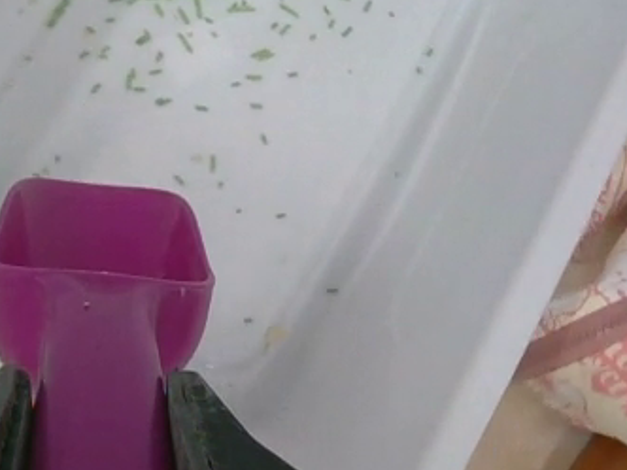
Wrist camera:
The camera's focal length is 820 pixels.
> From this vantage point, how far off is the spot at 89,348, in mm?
about 140 millimetres
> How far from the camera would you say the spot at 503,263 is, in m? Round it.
about 0.35 metres
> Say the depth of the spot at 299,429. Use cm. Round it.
about 40 centimetres
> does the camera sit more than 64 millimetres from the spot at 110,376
yes
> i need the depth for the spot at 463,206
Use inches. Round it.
about 16 inches
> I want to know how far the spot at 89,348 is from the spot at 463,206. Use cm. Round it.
about 30 centimetres
